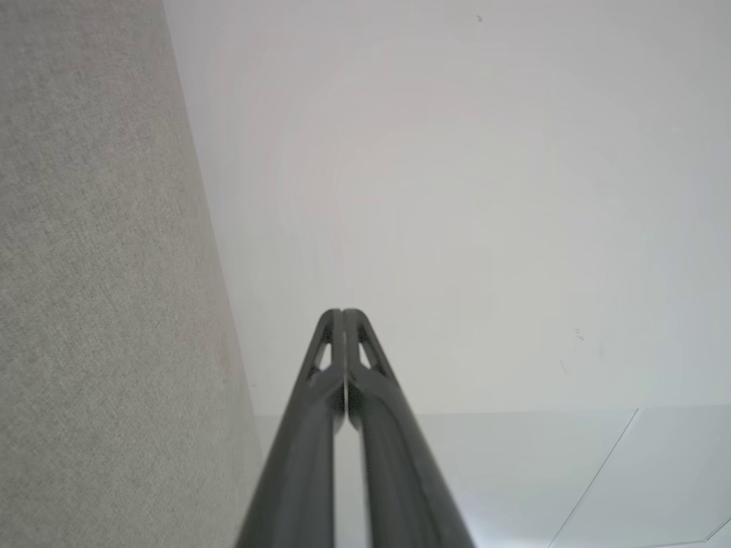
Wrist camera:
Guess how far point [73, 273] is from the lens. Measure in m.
0.182
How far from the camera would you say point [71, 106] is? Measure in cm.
18.3
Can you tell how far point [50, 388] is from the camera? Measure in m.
0.167
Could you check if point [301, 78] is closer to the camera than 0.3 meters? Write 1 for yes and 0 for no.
0
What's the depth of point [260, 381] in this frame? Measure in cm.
81.6
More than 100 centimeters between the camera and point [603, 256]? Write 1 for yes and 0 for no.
0
